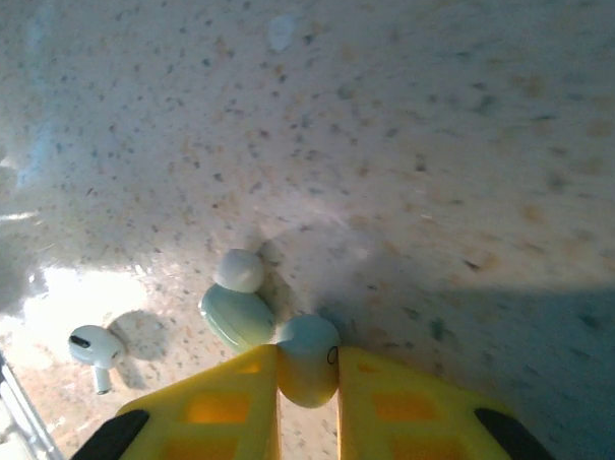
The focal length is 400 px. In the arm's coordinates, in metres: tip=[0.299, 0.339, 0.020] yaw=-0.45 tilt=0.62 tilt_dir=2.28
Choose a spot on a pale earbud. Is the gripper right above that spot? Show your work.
Pale earbud: pixel (95, 347)
Going straight down, the gripper lands at: (309, 368)
Gap right in the image ~ -0.102 m
Gap up in the image ~ -0.028 m (measured parallel to the ground, though from here the point appears above the landing spot)
Image right, in the arm's axes = (cos(yaw), sin(yaw)) = (cos(-0.45), sin(-0.45)) = (0.900, -0.435)
Image up, in the arm's axes = (-sin(yaw), cos(yaw)) = (0.435, 0.900)
Move = gap right * image right + gap up * image up = -0.102 * (0.900, -0.435) + (-0.028) * (0.435, 0.900) = (-0.104, 0.019) m
New position = tip + move = (0.299, 0.339) + (-0.104, 0.019) = (0.195, 0.358) m
Length of the move = sqrt((-0.104)**2 + 0.019**2) = 0.106 m
Lined up (within 0.02 m)? 0.106 >= 0.02, so no
